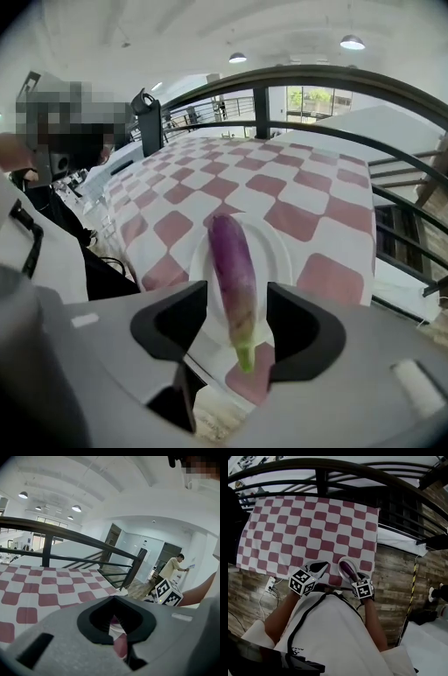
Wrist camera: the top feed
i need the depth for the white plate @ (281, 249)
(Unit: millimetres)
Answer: 167 millimetres from the camera.
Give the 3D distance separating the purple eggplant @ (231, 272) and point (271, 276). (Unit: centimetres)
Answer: ~6.1 centimetres
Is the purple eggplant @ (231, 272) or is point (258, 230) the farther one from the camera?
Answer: Point (258, 230), it's more distant.
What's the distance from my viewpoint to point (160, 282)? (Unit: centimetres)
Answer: That's 18.6 centimetres.
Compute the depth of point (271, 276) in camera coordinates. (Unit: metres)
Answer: I'd say 0.145 metres.
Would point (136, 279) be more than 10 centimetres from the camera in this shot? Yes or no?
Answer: Yes.
